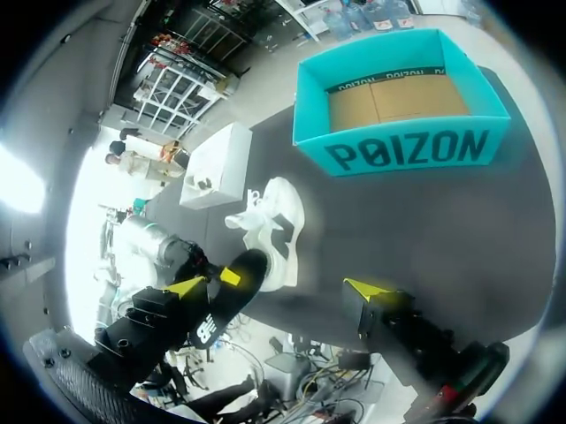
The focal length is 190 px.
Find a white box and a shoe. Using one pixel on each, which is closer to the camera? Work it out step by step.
White box: pixel (223, 170), depth ≈ 58.6 cm
Shoe: pixel (271, 220), depth ≈ 42.3 cm
Comparison: 42.3 < 58.6
Closer to the camera: shoe
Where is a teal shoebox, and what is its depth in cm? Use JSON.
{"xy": [400, 101], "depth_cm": 32.7}
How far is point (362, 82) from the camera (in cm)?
39.2
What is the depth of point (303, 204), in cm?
47.2
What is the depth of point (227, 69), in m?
2.723
